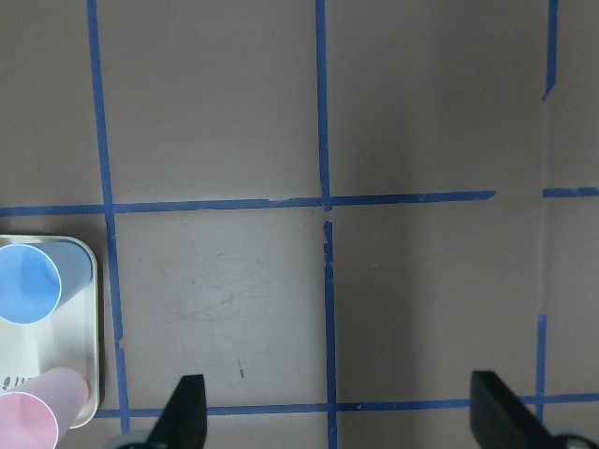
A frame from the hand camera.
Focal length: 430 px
Guess how far the surface at (483,209) is from the lens. (in mm) A rough figure will do.
=> About 477 millimetres
Please compute the straight-line distance between the surface at (373,177) and the surface at (35,355). (in mm) A rough figure will do.
=> About 435 millimetres
the depth at the surface at (35,355) (mm)? A rough figure will do.
=> About 494 millimetres
Depth estimate for the surface at (256,209), please. (in mm) A rough figure will do.
=> About 477 millimetres
